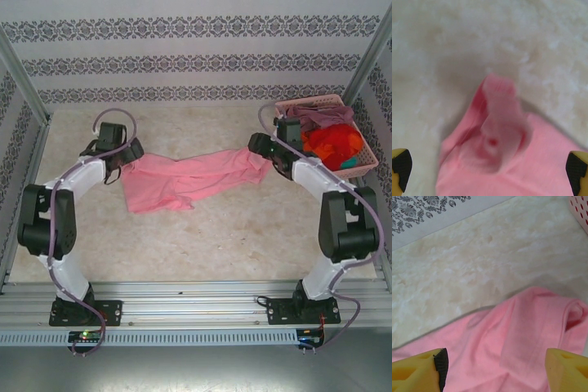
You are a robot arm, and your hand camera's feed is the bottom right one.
> How far away does point <519, 296> sit from the point where this was shot? Reply in plain English.
Looking through the camera, point <519, 296> is about 208 mm away.
> Please tell me the depth of point <569, 378> as seen from the camera. Reply in plain English.
From the lens, point <569, 378> is about 63 mm away.
> Depth of point <493, 248> from the viewer? Reply in plain English.
The image puts point <493, 248> at a depth of 294 mm.
> Could you estimate how far point <445, 354> is from the camera? Reply in plain English.
As far as I can tell, point <445, 354> is 91 mm from the camera.
> Estimate depth: point <424, 246>. Reply in plain English.
The distance from the camera to point <424, 246> is 386 mm.
> I'm trying to figure out if point <524, 254> or point <514, 312> is closer to the camera. Which? Reply in plain English.
Comparing point <524, 254> with point <514, 312>, the nearer to the camera is point <514, 312>.
> Can you measure point <524, 254> to point <519, 296>? Reply in plain English.
The estimated distance from point <519, 296> to point <524, 254> is 89 mm.
